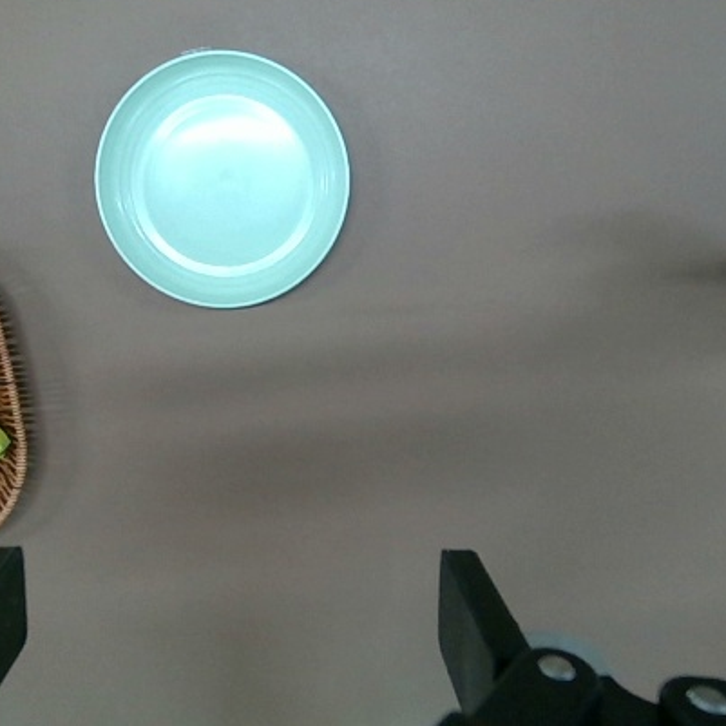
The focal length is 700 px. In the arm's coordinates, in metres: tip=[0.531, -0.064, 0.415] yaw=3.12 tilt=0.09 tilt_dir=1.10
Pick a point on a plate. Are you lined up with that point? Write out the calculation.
Plate: pixel (223, 165)
Spot straight below the gripper: (286, 291)
Offset right in the picture: about -0.049 m
Offset up in the picture: about 0.100 m
Picture right, in the arm's axes = (cos(yaw), sin(yaw)) = (cos(3.12), sin(3.12)) = (-1.000, 0.022)
Picture up, in the arm's axes = (-sin(yaw), cos(yaw)) = (-0.022, -1.000)
Move = offset right * picture right + offset up * picture up = -0.049 * (-1.000, 0.022) + 0.100 * (-0.022, -1.000) = (0.047, -0.101) m
Target = tip + move = (0.531, -0.064) + (0.047, -0.101) = (0.578, -0.165) m
Length of the move = sqrt(0.047^2 + (-0.101)^2) = 0.111 m
Lined up (within 0.02 m)? 0.111 >= 0.02, so no
